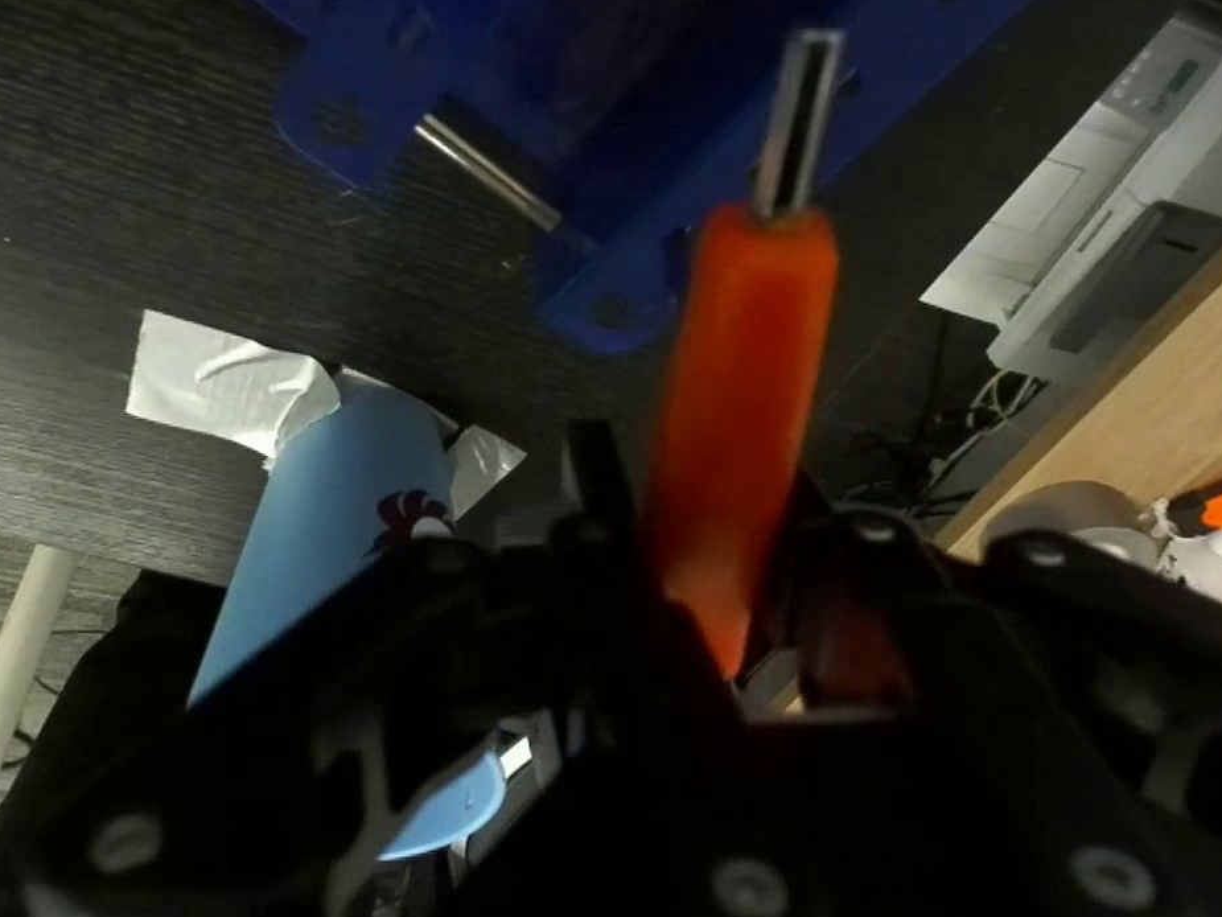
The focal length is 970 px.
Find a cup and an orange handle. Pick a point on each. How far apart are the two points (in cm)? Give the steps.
Cup: at (336, 489), depth ≈ 32.0 cm
Orange handle: at (748, 332), depth ≈ 11.9 cm
Difference in the image plane ≈ 9.3 cm
Depth difference = 32.0 - 11.9 = 20.1 cm
Straight-line distance = sqrt(difference in the image plane^2 + depth difference^2) = sqrt(9.3^2 + 20.1^2) = 22.1 cm
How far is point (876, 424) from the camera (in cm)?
165.1
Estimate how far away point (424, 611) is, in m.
0.108
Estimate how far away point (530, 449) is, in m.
0.399
